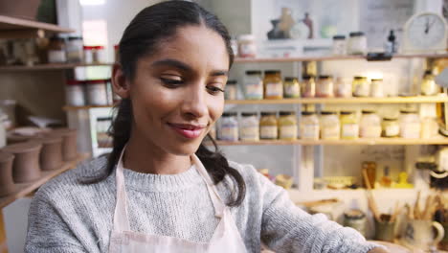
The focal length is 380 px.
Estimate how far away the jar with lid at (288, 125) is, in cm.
212.3
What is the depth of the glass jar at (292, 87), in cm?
209.0
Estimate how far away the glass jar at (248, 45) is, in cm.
207.4
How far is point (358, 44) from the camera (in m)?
2.045
